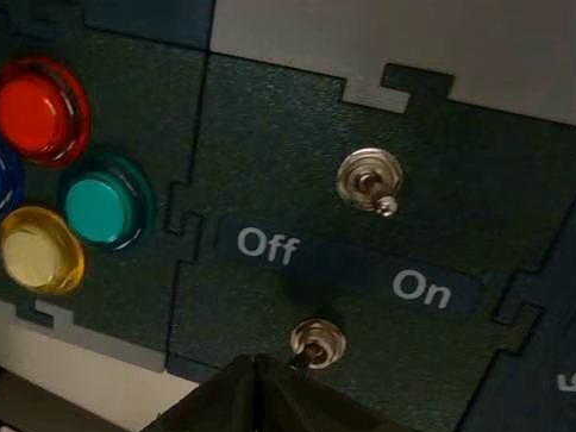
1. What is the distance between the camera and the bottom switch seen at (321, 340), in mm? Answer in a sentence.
The distance between the lens and the bottom switch seen at (321, 340) is 157 mm.
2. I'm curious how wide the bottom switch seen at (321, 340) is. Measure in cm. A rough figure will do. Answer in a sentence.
The width of the bottom switch seen at (321, 340) is 2 cm.
